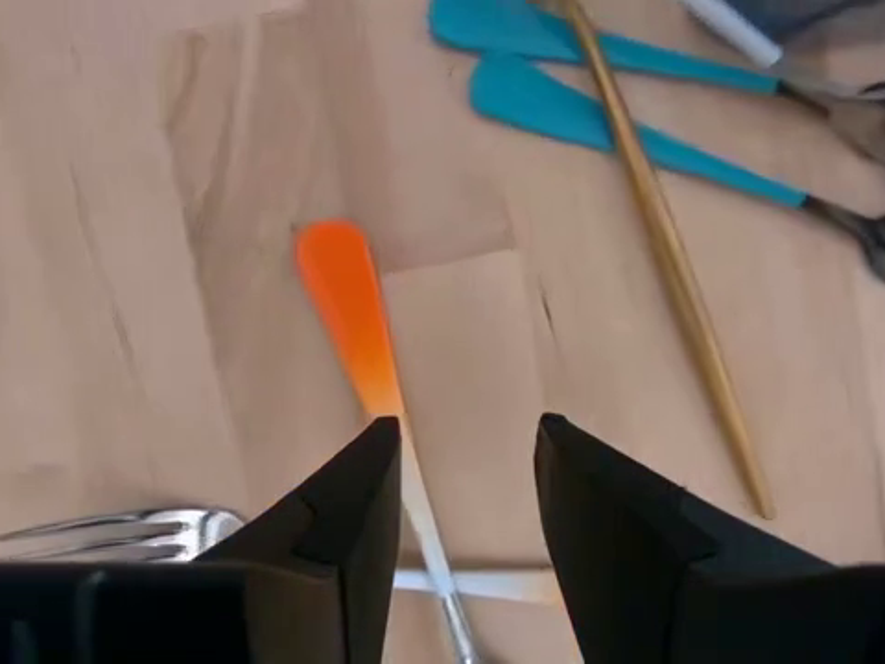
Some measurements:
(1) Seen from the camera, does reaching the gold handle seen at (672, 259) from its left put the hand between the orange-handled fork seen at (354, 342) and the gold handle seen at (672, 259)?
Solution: Yes
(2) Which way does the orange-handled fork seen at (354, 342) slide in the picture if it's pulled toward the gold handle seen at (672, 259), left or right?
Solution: Right
